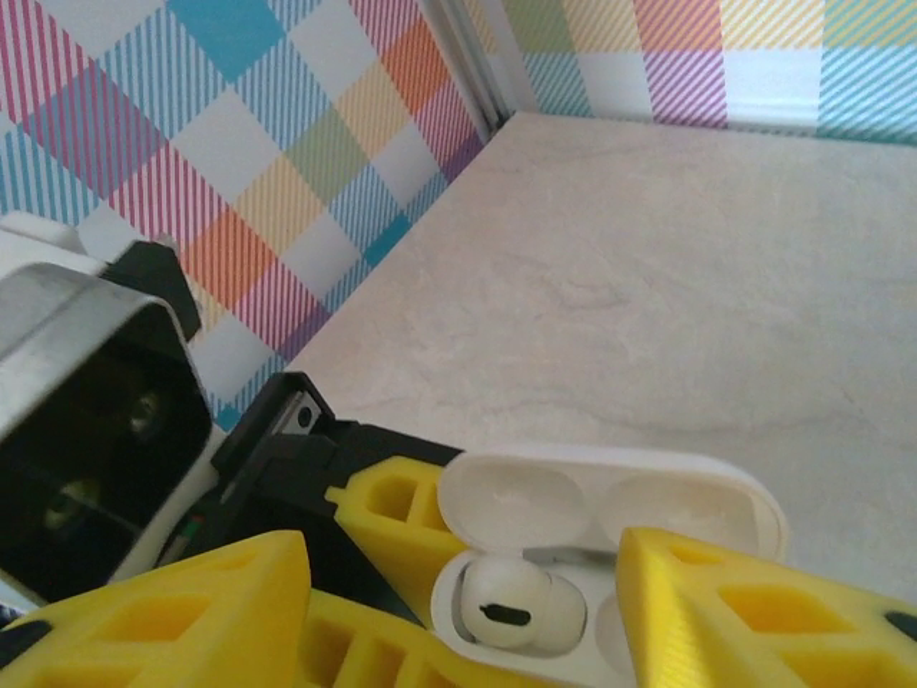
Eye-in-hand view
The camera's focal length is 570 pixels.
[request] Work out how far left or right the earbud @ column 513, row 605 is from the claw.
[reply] right by 1 centimeter
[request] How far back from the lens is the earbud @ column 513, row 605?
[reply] approximately 9 centimeters
